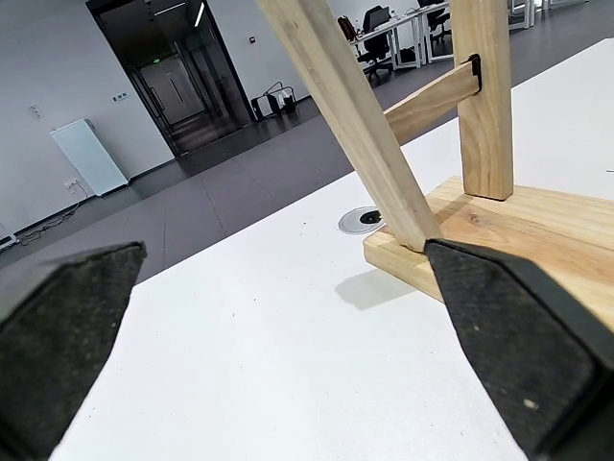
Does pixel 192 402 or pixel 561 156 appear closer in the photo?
pixel 192 402

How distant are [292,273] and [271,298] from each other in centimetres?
4.3

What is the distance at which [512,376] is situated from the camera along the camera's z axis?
60 millimetres

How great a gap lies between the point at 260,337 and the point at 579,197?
1.029ft

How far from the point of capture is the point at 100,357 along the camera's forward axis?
7.3 centimetres

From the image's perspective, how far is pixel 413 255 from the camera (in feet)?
0.844

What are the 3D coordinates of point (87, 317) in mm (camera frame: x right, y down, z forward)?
(-52, 18, 69)

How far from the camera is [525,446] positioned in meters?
0.056

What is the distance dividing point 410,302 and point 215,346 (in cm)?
19.6

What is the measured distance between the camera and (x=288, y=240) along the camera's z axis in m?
0.429

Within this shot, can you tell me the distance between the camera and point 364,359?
0.223m

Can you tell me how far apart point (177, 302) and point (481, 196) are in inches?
15.26

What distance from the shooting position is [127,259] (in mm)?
86

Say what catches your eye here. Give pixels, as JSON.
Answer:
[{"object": "white cabinet", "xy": [89, 155]}, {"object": "ceiling strip light", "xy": [200, 14]}]

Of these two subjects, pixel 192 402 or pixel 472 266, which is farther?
pixel 192 402

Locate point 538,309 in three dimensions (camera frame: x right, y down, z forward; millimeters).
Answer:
(43, 12, 53)

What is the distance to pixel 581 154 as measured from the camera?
352 mm

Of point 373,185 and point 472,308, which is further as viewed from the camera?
point 373,185
